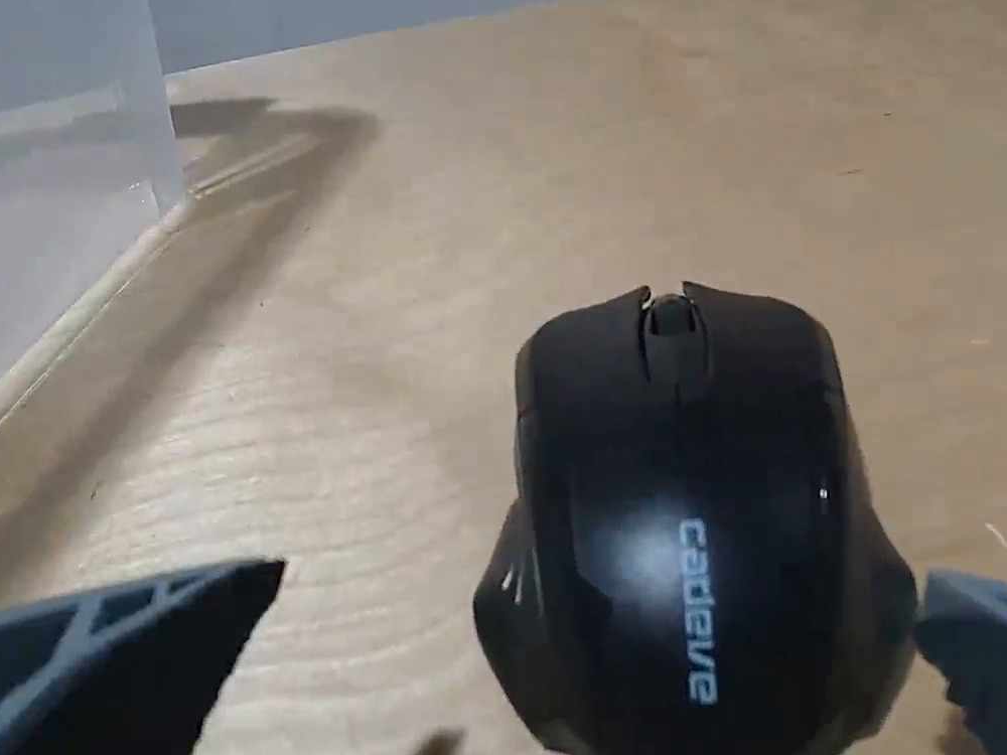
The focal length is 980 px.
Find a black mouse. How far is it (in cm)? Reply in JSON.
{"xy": [691, 606], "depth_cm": 14.0}
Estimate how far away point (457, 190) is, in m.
0.332
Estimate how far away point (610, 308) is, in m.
0.202
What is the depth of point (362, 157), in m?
0.364
